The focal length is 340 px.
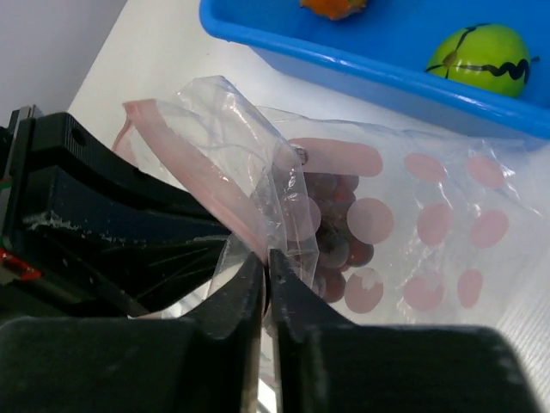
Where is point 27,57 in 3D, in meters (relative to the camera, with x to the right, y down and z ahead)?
(-0.470, -0.288, 0.631)

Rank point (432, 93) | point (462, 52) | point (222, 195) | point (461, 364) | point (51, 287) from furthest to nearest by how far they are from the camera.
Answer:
1. point (462, 52)
2. point (432, 93)
3. point (222, 195)
4. point (51, 287)
5. point (461, 364)

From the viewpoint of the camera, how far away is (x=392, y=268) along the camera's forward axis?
322mm

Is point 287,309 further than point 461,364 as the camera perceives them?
Yes

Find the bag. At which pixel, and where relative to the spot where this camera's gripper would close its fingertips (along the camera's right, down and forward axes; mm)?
(258,186), offset (-4, -31, 7)

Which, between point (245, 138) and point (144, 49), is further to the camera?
point (144, 49)

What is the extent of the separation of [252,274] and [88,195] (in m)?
0.067

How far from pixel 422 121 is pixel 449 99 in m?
0.132

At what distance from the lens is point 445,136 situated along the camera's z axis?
0.350 metres

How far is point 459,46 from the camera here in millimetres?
279

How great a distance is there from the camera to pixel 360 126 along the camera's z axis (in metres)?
0.380

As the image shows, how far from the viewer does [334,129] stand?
388 mm

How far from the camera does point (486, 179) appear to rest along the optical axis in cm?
32.4

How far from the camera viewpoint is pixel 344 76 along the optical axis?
342 millimetres

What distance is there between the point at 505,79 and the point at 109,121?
58.2 centimetres

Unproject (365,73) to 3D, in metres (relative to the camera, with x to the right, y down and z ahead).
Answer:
(0.073, -0.109, 0.269)

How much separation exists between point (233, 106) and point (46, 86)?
0.694 meters

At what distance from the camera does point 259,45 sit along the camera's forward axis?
32.4 centimetres
